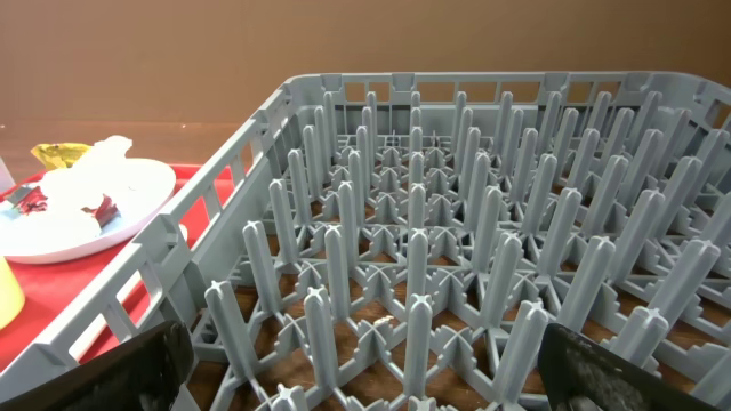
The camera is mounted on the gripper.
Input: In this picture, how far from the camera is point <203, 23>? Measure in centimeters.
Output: Around 56.1 centimeters.
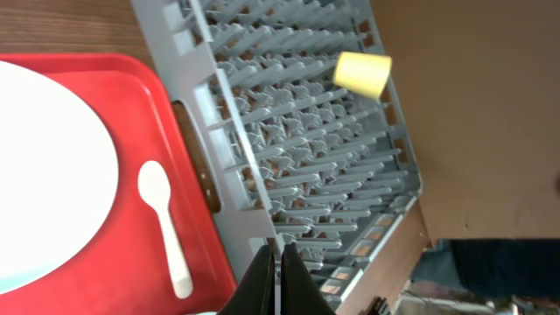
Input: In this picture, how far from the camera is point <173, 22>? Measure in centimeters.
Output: Around 31.2 centimeters.
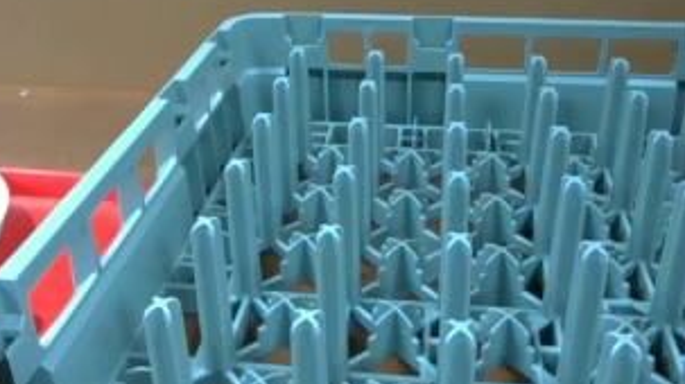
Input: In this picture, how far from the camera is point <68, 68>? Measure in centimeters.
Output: Around 68.0 centimeters.
